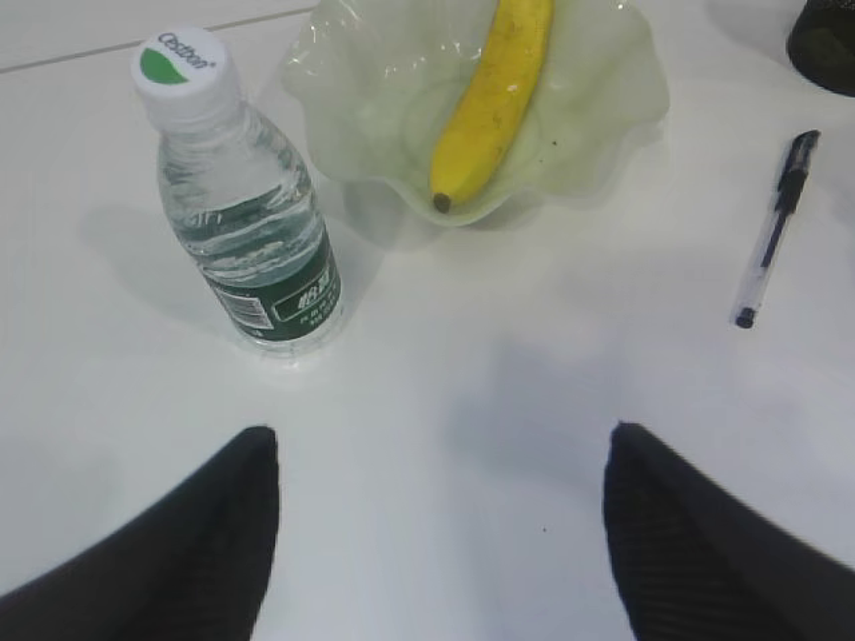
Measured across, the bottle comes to 5.7 cm.
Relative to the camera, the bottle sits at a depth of 25.3 cm.
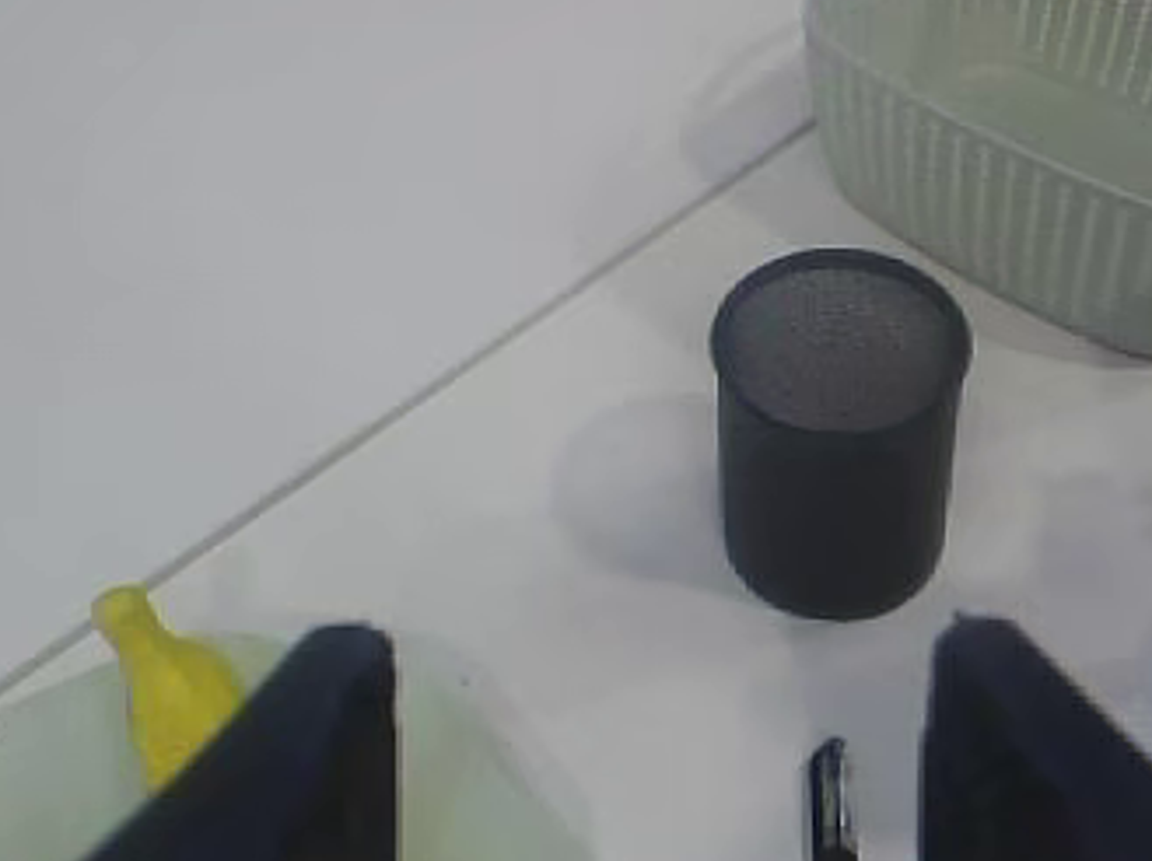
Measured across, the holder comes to 7.4 cm.
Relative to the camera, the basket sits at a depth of 75.7 cm.
